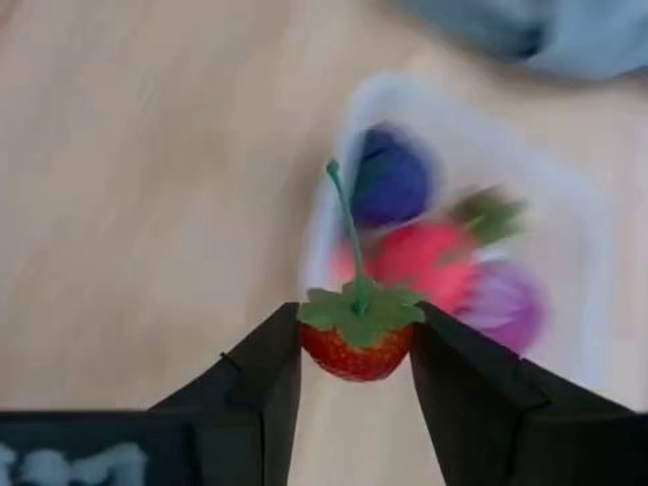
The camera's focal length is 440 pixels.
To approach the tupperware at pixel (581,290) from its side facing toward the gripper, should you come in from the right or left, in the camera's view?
Left.
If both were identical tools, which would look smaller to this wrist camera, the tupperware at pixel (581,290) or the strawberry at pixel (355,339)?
The tupperware.
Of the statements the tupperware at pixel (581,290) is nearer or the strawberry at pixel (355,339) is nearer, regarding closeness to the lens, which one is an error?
The tupperware is nearer.
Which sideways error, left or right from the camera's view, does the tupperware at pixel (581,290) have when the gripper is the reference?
Right.
